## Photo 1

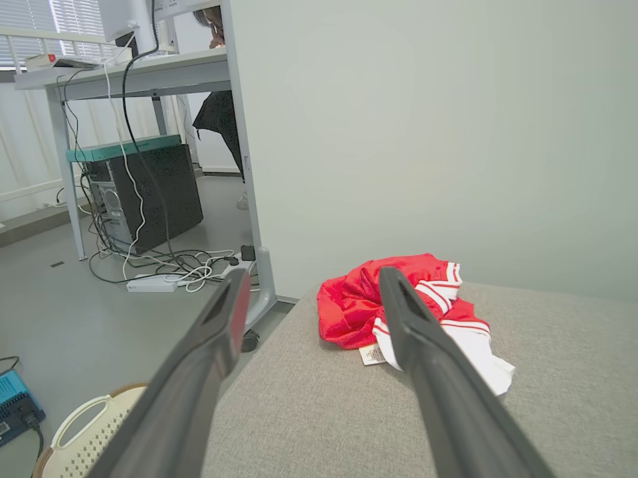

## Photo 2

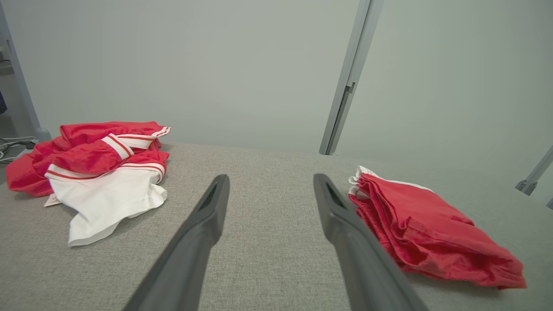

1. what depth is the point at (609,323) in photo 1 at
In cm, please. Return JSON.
{"estimate_cm": 37.3}
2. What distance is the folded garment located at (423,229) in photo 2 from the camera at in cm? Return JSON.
{"estimate_cm": 20.9}
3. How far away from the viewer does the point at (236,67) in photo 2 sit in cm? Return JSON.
{"estimate_cm": 64.1}
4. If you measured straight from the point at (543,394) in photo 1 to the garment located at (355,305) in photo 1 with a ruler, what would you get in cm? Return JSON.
{"estimate_cm": 19.9}
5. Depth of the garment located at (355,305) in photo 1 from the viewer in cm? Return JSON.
{"estimate_cm": 38.5}
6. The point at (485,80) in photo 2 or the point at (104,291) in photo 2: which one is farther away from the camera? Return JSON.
{"estimate": "point at (485,80) in photo 2"}
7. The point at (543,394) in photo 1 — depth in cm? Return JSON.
{"estimate_cm": 28.1}
